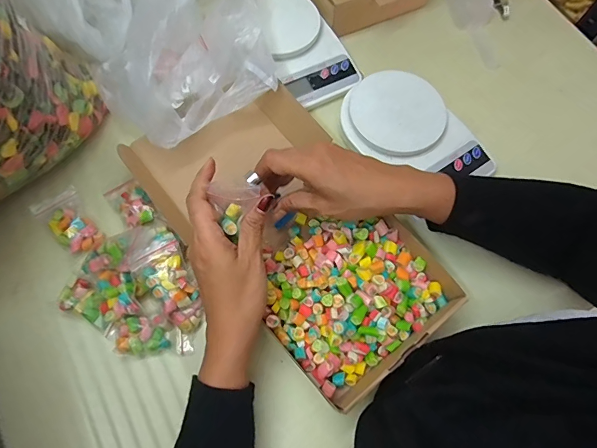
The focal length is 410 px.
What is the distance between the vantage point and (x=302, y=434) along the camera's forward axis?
381mm

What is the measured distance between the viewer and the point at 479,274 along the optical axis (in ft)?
1.47

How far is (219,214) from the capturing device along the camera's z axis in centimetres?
35.0

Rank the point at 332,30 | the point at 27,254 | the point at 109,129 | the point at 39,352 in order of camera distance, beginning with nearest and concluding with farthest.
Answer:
the point at 39,352, the point at 27,254, the point at 109,129, the point at 332,30

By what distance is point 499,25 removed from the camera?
22.76 inches

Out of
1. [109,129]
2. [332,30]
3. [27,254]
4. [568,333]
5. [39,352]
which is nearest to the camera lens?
[568,333]

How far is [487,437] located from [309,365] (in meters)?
0.17

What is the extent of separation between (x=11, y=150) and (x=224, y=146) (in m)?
0.22

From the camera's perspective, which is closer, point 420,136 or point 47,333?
point 47,333

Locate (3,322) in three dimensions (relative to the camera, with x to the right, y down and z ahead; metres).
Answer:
(-0.300, 0.100, 0.400)

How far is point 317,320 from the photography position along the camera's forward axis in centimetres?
38.8

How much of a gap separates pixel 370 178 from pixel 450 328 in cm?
18.0

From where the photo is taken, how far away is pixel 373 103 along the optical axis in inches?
18.89

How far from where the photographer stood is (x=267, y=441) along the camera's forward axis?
1.242 ft

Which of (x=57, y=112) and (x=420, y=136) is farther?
(x=420, y=136)

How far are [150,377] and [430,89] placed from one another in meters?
0.45

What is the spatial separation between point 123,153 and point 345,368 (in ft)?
1.04

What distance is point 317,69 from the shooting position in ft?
1.70

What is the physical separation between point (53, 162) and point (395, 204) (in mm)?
360

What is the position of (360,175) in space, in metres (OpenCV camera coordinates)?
(0.055, -0.043, 0.363)

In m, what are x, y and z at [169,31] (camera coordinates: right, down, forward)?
(-0.122, -0.182, 0.379)

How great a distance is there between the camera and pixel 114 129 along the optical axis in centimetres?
48.1
